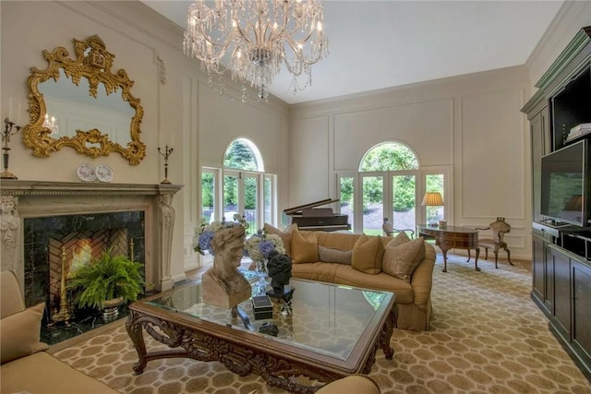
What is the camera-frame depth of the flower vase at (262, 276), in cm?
235.0
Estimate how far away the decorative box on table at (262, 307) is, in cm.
185.4
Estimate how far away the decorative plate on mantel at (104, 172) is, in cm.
315.4
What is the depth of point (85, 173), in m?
3.016
